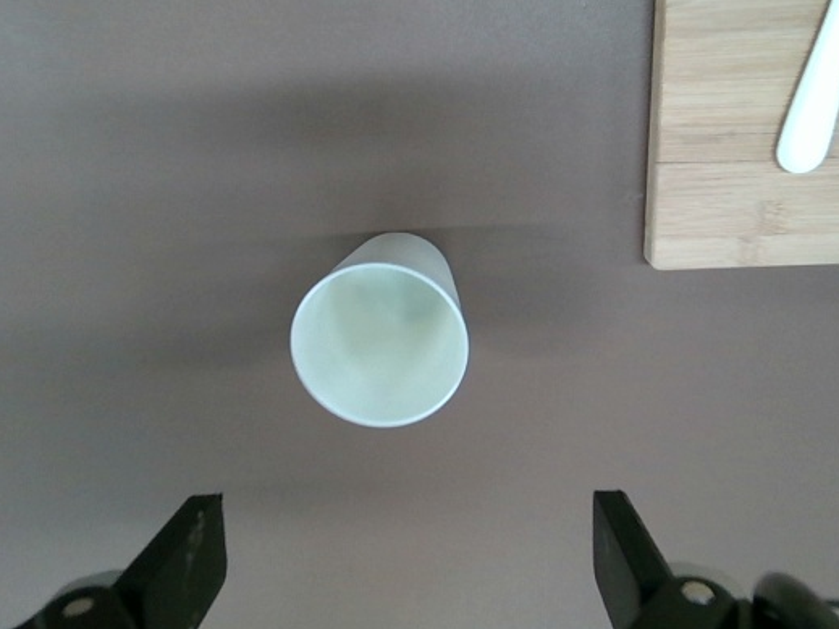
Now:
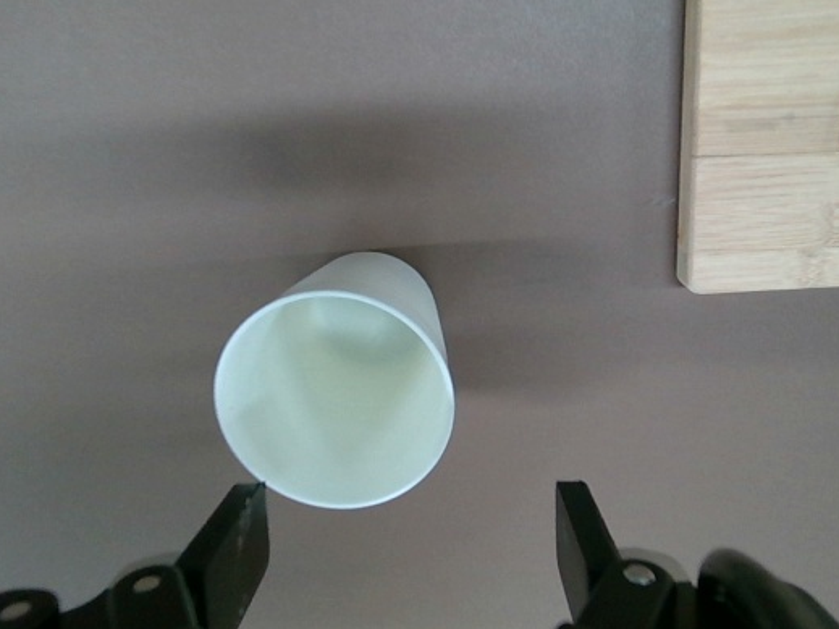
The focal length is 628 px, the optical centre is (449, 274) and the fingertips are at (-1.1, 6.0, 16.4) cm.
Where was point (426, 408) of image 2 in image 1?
[447, 352]
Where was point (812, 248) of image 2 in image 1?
[748, 235]
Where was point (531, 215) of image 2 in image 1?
[528, 205]
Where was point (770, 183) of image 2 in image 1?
[716, 184]
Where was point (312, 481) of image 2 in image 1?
[359, 407]
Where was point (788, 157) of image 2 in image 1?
[730, 164]
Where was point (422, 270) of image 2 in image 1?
[441, 248]
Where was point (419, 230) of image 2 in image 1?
[438, 213]
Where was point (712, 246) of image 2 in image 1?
[670, 233]
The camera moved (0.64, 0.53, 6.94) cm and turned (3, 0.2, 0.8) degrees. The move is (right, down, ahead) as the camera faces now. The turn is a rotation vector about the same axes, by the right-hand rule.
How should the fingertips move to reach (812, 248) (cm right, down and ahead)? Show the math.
In image 1: (748, 235)
Lens distortion: small
Corrected for the turn = (748, 235) rotated by (-3, -0.2, -0.8) degrees = (744, 264)
Shift in x = 744 - 812 = -68 px
Pixels from centre = 744 - 449 = 295 px
Depth = (focal length × move right - pixels from centre × move ahead) / shift = (628 × 0.64 - 295 × 6.94) / (-68) = (401.92 - 2047.3) / (-68) = -1645.38 / (-68) = 24.2 cm
Right of the camera ≈ 14.1 cm
Down from the camera ≈ -1.0 cm
Offset = (right, down, depth) - fingertips = (14.1, -1.0, 24.2) - (-1.1, 6.0, 16.4) = (15.2, -7.0, 7.8) cm
If I closed now, would that point be between the fingertips? no
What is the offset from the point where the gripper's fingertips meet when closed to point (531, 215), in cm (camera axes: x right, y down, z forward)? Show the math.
In image 1: (528, 205)
Lens distortion: small
Corrected for the turn = (528, 205) rotated by (-3, -0.2, -0.8) degrees = (525, 237)
Shift in y = 237 - 215 = 22 px
Pixels from centre = 237 - 274 = -37 px
Depth = (focal length × move down - pixels from centre × move ahead) / shift = (628 × 0.53 - (-37) × 6.94) / 22 = (332.84 - (-256.78)) / 22 = 589.62 / 22 = 26.8 cm
Right of the camera = (x - centre x) × depth / focal length = (531 - 449) × 26.8 / 628 = 3.5 cm
Down from the camera = (y - centre y) × depth / focal length = (215 - 274) × 26.8 / 628 = -2.5 cm
Offset = (right, down, depth) - fingertips = (3.5, -2.5, 26.8) - (-1.1, 6.0, 16.4) = (4.6, -8.5, 10.4) cm
If I closed now, would that point be between the fingertips? no
